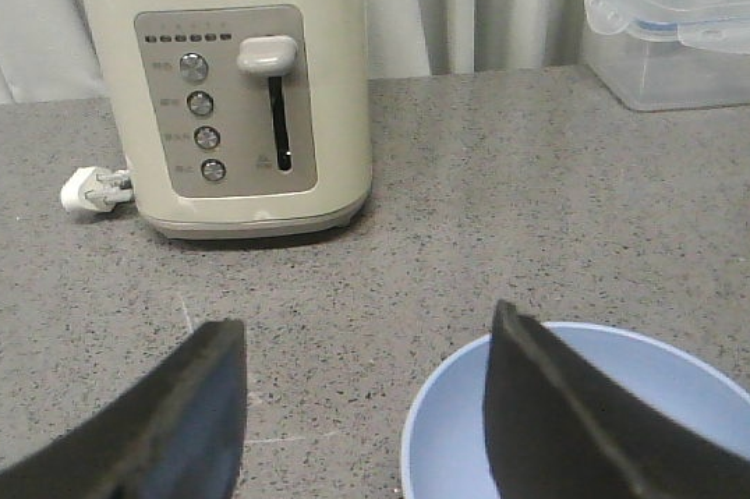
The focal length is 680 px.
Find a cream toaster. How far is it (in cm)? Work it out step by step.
Pixel: (223, 2)
Edge pixels: (102, 71), (366, 60)
Size in the image = √((366 − 102)² + (71 − 60)²) = 264 px
Real size ≈ 14.0 cm
Depth = focal length × real size / size in the image = 680 × 14.0 / 264 = 36.1 cm
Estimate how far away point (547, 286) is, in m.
0.387
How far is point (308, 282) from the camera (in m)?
0.399
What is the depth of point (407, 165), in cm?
50.5
